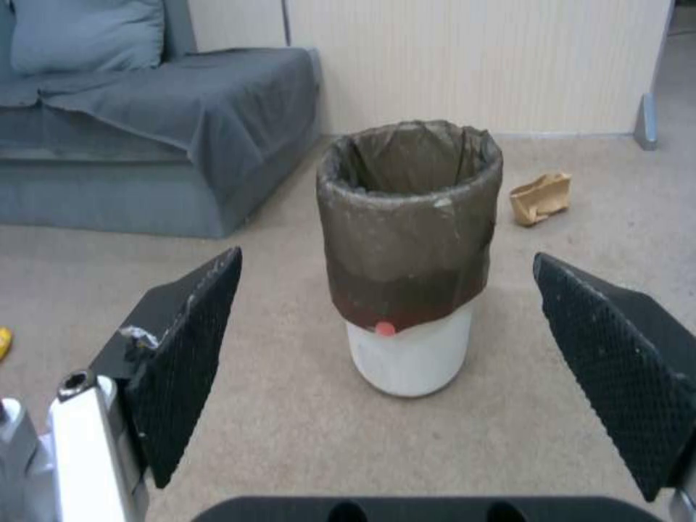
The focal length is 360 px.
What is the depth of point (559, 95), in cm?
130.9
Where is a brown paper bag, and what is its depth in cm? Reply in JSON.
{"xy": [542, 198], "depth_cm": 88.9}
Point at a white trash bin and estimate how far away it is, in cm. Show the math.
Location: (409, 363)
Edge pixels: (354, 363), (466, 344)
Apparent span = √((466 - 354)² + (363 - 344)²) = 114 px
True span ≈ 16.9 cm
Depth = focal length × true span / apparent span = 360 × 16.9 / 114 = 53.4 cm
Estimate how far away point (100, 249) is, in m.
0.992
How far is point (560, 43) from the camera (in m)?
1.251
